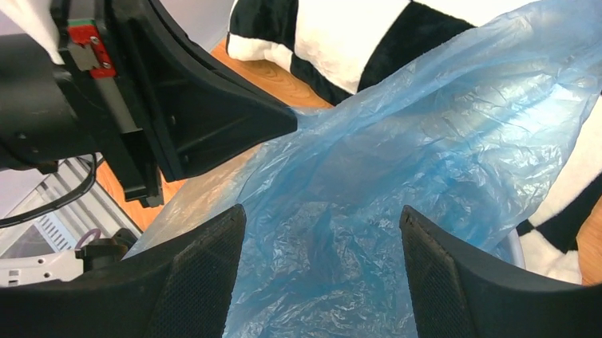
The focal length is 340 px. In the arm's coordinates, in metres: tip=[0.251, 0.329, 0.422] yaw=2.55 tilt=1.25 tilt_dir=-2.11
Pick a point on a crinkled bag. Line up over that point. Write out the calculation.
Crinkled bag: pixel (447, 141)
Where the gripper would land: (351, 248)
Gap right in the image ≈ 0.072 m
Gap up in the image ≈ 0.072 m
Image right, in the arm's axes = (cos(yaw), sin(yaw)) = (cos(2.55), sin(2.55)) = (-0.830, 0.558)
Image up, in the arm's axes = (-sin(yaw), cos(yaw)) = (-0.558, -0.830)
Move = gap right × image right + gap up × image up = 0.072 × (-0.830, 0.558) + 0.072 × (-0.558, -0.830) = (-0.100, -0.020) m
Goal = tip + move = (0.251, 0.329) + (-0.100, -0.020) = (0.151, 0.309) m
Distance to move = √((-0.100)² + (-0.020)²) = 0.102 m
Lined up already (within 0.02 m)? 0.102 ≥ 0.02, so no
